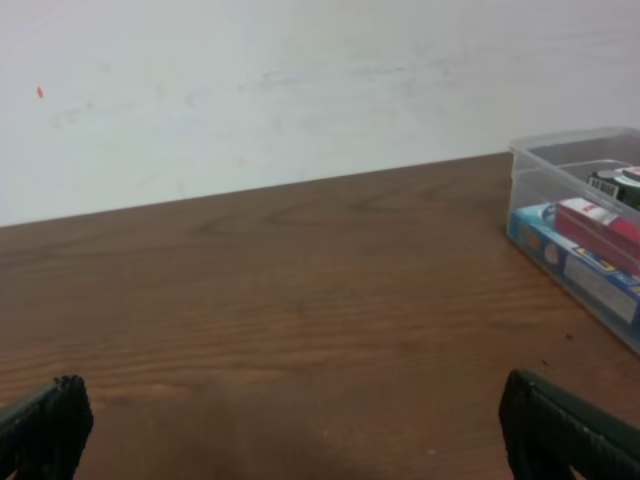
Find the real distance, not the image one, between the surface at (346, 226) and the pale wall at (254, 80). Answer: The distance is about 22.3 centimeters.
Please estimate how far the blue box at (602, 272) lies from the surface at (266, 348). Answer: The distance is about 27.0 centimeters.
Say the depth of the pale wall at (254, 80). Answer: Somewhere near 55.0 centimeters.
